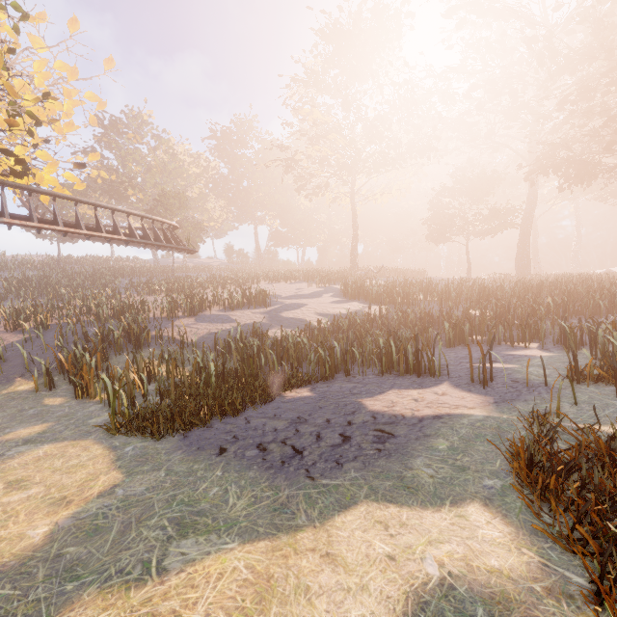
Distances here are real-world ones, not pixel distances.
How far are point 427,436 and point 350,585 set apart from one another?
291 cm

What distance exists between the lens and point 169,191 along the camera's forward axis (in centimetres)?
3991

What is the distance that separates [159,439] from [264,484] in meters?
2.68

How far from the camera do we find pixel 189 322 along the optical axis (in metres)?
16.7

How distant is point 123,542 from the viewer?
3.13 meters

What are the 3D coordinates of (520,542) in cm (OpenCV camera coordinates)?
(192, 212, 279)

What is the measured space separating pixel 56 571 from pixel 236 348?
29.8 ft

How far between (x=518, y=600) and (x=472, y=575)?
0.31 metres

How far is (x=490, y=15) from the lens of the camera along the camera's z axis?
27.2 metres

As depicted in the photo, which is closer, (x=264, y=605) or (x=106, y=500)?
(x=264, y=605)

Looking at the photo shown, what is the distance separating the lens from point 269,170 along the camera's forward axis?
212ft

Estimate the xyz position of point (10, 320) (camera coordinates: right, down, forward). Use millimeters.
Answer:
(-17833, 720, 18438)

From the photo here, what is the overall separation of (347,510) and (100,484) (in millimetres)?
3428

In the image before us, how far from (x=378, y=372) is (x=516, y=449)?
5.31 m

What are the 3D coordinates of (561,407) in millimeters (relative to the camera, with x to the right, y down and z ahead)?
(4640, 1812, 5656)

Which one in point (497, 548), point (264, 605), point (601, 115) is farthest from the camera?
point (601, 115)

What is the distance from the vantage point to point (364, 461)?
432 centimetres

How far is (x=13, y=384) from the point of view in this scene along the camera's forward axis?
9.98 m

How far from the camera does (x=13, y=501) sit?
4008 mm

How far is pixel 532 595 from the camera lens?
2318 mm

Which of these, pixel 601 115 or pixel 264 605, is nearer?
pixel 264 605

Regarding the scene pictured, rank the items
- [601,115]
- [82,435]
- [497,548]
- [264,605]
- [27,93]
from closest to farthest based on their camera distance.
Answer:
[264,605] < [497,548] < [82,435] < [27,93] < [601,115]
